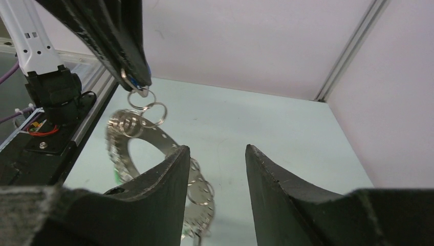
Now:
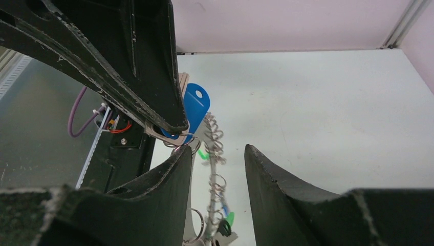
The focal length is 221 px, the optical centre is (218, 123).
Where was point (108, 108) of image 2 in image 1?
[37, 110]
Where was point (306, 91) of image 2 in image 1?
[246, 124]
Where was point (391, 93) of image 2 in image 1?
[318, 136]
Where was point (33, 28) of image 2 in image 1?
moved
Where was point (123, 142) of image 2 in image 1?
[42, 146]
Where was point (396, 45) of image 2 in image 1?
[324, 100]
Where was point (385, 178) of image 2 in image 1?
hidden
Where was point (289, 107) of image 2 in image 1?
[229, 136]
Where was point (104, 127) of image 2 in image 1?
[23, 129]
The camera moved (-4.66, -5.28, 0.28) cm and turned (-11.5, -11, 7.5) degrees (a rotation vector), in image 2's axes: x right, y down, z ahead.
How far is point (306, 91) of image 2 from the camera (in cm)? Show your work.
Match in image 1: (246, 124)
Lens distortion: small
With the camera's turn undone = (246, 124) rotated by (11.5, 11, -7.5) degrees = (289, 71)
Disparity in y = 71 - 91 = -20 px
Pixels from centre = 71 - 123 = -52 px
Depth = (focal length * move down - pixels from centre * move ahead) / disparity = (221 * (-5.28) - (-52) * 0.28) / (-20) = (-1166.88 - (-14.56)) / (-20) = -1152.32 / (-20) = 57.6 cm
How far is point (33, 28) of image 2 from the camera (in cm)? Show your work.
Match in image 1: it moved, so can't triangulate
Depth by eye ≈ 9.9 cm
